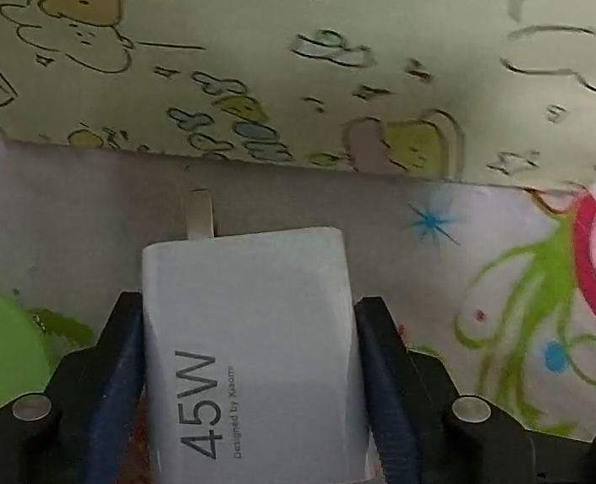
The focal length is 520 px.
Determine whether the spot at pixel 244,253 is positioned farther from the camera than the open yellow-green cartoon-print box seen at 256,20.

Yes

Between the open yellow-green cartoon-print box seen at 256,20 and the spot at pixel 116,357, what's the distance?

68 millimeters

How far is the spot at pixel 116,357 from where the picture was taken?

92 millimeters

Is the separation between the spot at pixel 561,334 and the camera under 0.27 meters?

Yes

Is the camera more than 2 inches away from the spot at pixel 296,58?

Yes

